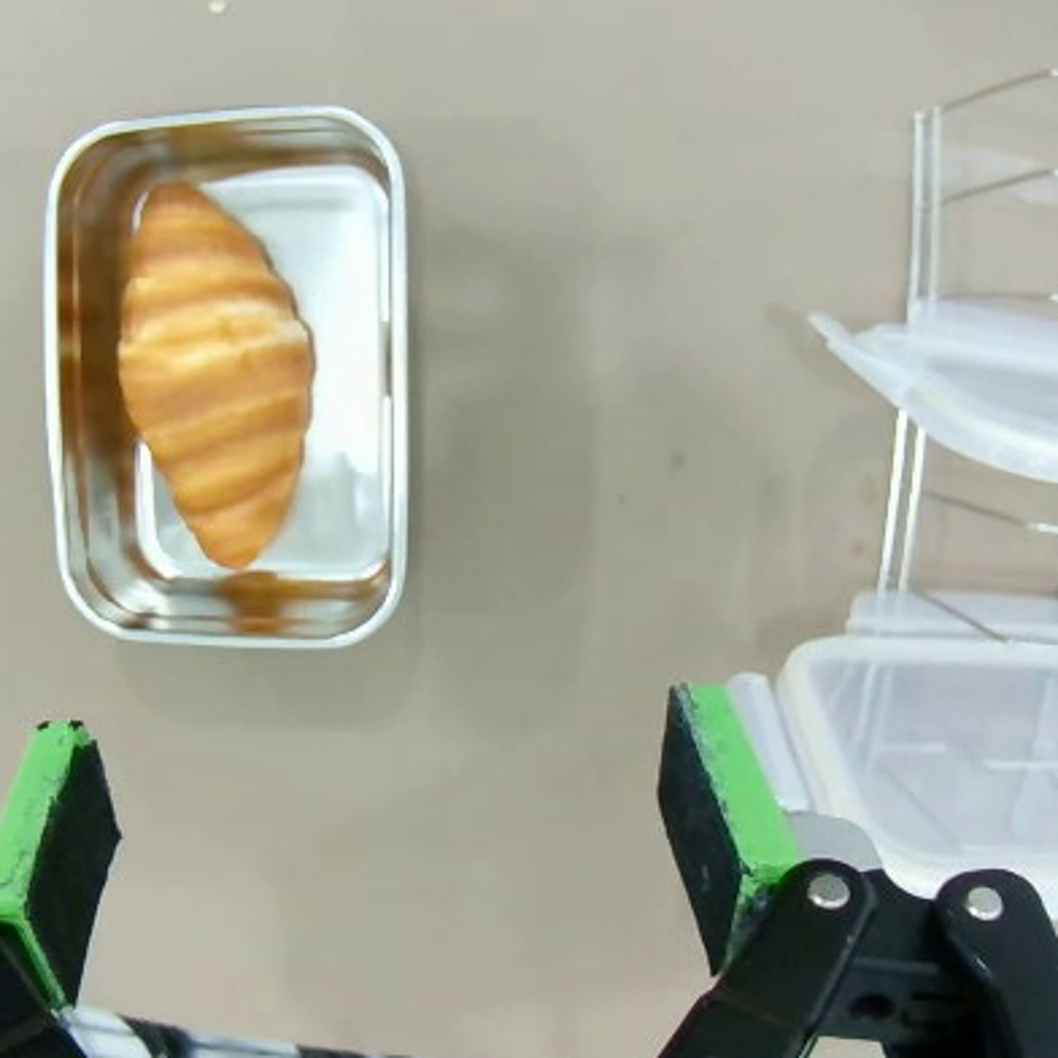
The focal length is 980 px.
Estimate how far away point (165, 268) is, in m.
0.340
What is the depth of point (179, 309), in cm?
33.6
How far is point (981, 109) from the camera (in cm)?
32.9
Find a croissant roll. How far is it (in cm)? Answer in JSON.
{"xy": [211, 333], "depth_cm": 33.6}
